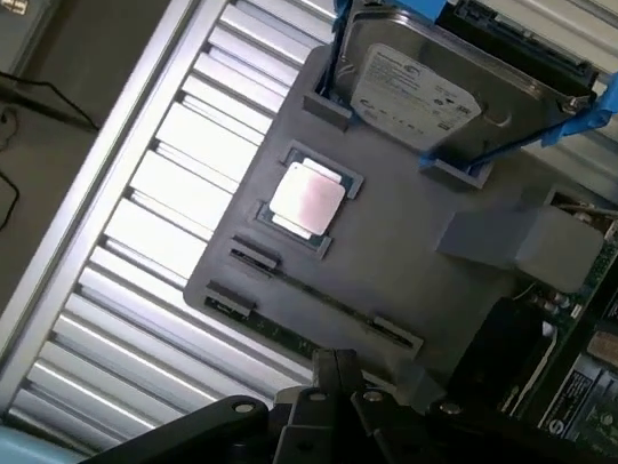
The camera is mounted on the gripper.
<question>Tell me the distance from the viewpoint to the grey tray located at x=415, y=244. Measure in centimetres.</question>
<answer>31.9 cm</answer>
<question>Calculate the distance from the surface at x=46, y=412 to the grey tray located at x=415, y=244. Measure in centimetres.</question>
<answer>29.6 cm</answer>
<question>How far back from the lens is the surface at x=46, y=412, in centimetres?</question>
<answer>32.7 cm</answer>
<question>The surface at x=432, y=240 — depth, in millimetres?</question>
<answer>319 mm</answer>
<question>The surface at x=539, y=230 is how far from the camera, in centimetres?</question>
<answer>18.3 cm</answer>
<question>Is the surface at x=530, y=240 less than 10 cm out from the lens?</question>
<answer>no</answer>
